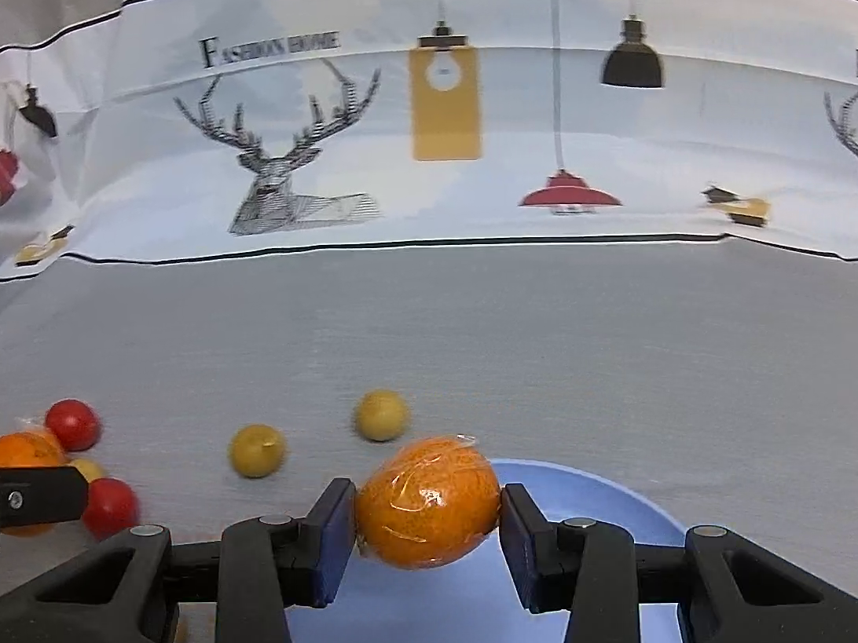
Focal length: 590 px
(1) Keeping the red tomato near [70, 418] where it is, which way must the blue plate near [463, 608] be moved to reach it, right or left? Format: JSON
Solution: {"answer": "left"}
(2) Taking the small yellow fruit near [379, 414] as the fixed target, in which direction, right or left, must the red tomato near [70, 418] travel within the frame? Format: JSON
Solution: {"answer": "right"}
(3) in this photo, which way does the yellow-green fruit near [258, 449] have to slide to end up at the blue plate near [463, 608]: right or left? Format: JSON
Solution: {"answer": "right"}
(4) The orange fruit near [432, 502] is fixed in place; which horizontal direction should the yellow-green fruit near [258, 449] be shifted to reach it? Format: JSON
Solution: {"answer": "right"}
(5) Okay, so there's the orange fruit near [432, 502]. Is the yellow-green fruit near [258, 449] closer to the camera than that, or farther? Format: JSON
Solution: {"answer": "farther"}
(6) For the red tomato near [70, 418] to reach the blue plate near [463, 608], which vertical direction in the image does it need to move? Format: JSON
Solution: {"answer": "down"}
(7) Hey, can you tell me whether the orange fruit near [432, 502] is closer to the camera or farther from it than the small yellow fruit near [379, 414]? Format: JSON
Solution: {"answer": "closer"}
